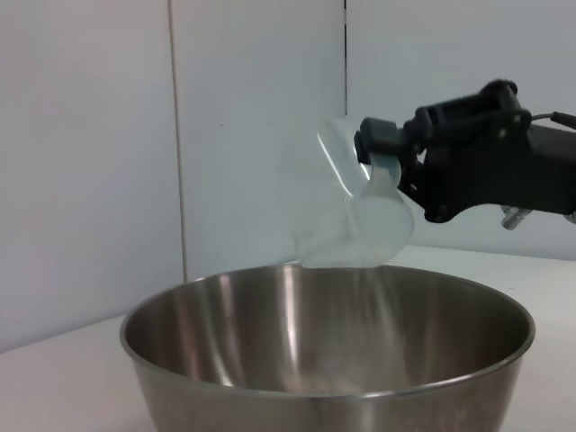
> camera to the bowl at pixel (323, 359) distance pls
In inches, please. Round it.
15
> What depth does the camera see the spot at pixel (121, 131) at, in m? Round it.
0.59
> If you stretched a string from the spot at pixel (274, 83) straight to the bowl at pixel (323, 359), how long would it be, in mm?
503
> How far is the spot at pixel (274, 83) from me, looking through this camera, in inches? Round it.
31
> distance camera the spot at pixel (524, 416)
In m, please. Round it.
0.36
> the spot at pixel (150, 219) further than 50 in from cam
Nope
